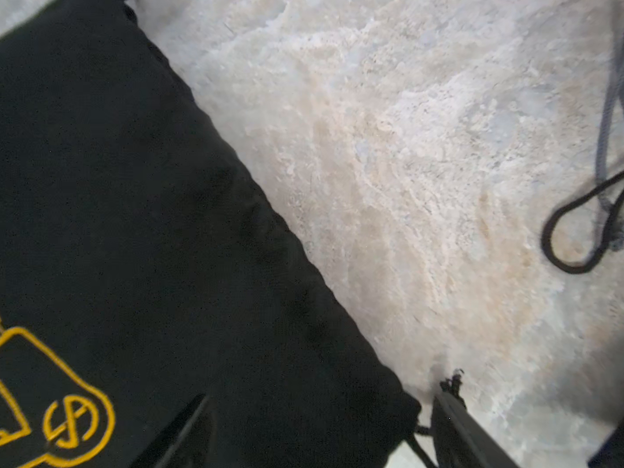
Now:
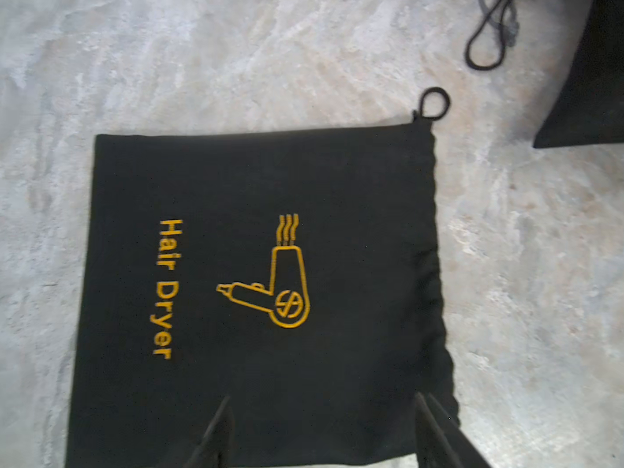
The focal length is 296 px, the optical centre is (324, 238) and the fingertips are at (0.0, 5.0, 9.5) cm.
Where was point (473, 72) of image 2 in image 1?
[544, 261]
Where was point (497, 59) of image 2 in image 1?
[585, 258]
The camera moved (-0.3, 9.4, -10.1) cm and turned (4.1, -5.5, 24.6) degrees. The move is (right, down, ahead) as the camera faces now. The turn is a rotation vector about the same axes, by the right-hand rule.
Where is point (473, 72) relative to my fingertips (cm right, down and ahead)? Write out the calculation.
In image 1: (544, 261)
Lens distortion: small
Corrected for the turn = (544, 261) rotated by (-4.1, 5.5, -24.6) degrees = (583, 177)
Shift in x = 583 - 473 = 110 px
Pixels from centre = 583 - 324 = 259 px
Depth = (focal length * move right - pixels from centre * move ahead) / shift = (296 * (-0.3) - 259 * (-10.1)) / 110 = (-88.8 - (-2615.9)) / 110 = 2527.1 / 110 = 23.0 cm
Right of the camera: about 11.6 cm
Down from the camera: about -12.1 cm
Offset = (right, down, depth) - fingertips = (11.6, -12.1, 23.0) - (0.0, 5.0, 9.5) = (11.6, -17.1, 13.5) cm
Between the fingers? no
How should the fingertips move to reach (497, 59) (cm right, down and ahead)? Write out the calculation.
In image 1: (585, 258)
Lens distortion: small
Corrected for the turn = (585, 258) rotated by (-4.1, 5.5, -24.6) degrees = (625, 155)
Shift in x = 625 - 497 = 128 px
Pixels from centre = 625 - 324 = 301 px
Depth = (focal length * move right - pixels from centre * move ahead) / shift = (296 * (-0.3) - 301 * (-10.1)) / 128 = (-88.8 - (-3040.1)) / 128 = 2951.3 / 128 = 23.1 cm
Right of the camera: about 13.6 cm
Down from the camera: about -13.1 cm
Offset = (right, down, depth) - fingertips = (13.6, -13.1, 23.1) - (0.0, 5.0, 9.5) = (13.6, -18.1, 13.6) cm
Between the fingers? no
